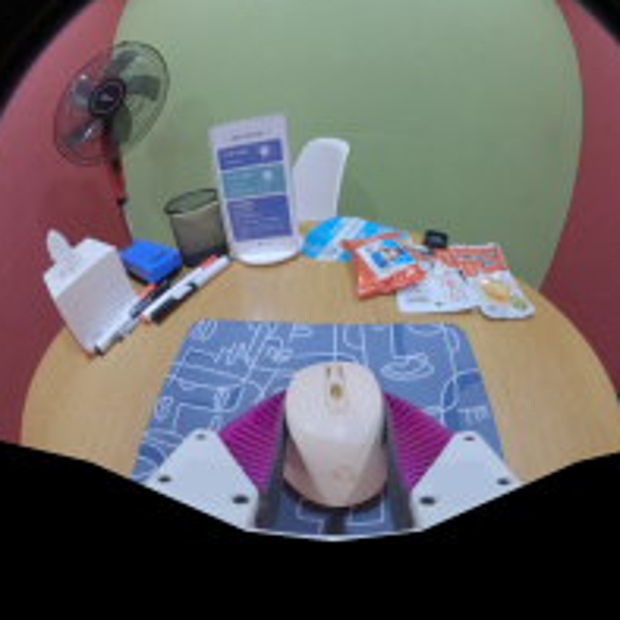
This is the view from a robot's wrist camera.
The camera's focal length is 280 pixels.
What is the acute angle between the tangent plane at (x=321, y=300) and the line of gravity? 90°.
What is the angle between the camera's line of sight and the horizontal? 43°.
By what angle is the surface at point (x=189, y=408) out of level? 1°.
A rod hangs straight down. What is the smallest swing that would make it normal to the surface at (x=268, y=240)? 84°.
